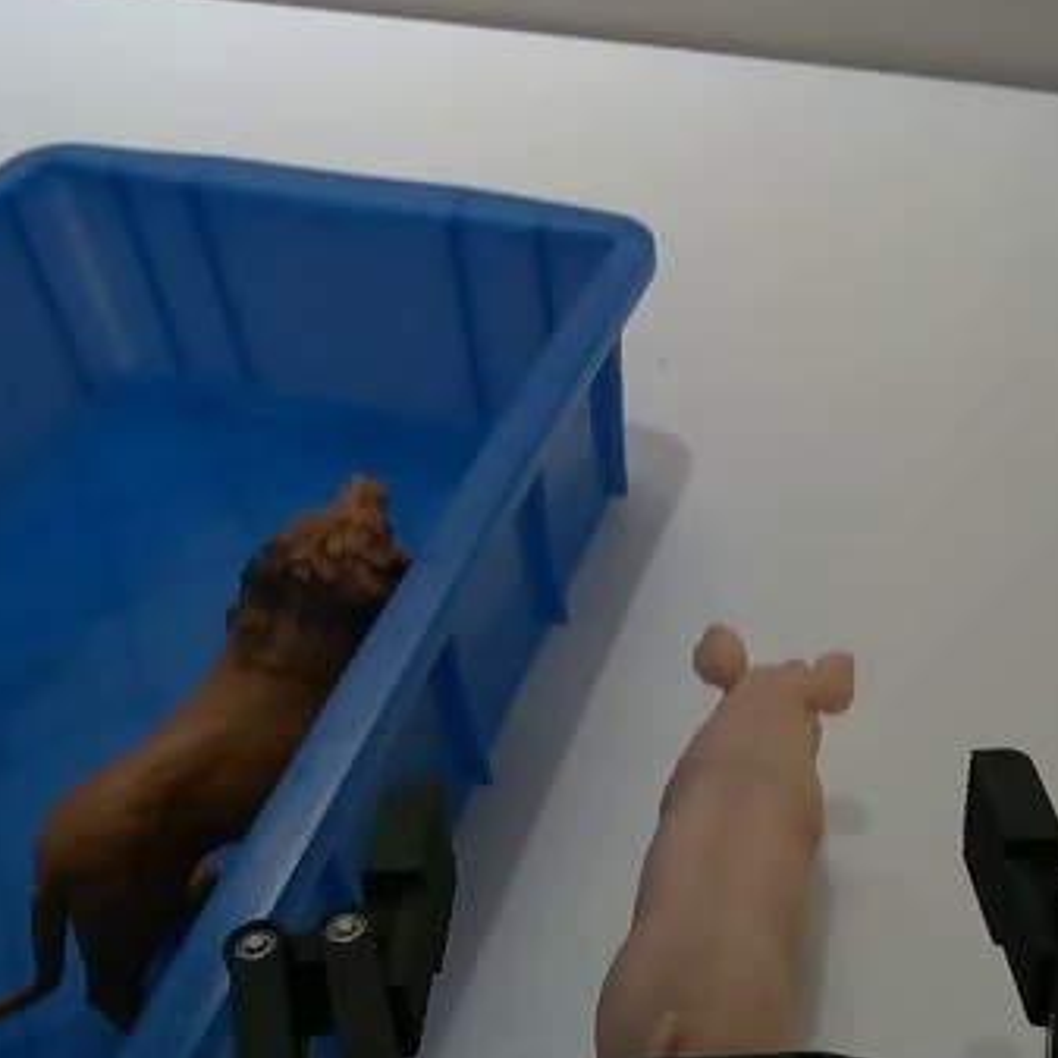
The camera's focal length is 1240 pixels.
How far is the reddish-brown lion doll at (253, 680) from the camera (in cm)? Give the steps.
Physical size ≈ 10.6 cm
Opposite edges: (32, 1002), (384, 491)
Size in the image = √((384 − 32)² + (1002 − 491)²) = 621 px
Distance = focal length × physical size / size in the image = 1240 × 10.6 / 621 = 21.2 cm
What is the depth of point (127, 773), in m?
0.205
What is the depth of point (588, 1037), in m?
0.226
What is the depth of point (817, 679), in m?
0.228
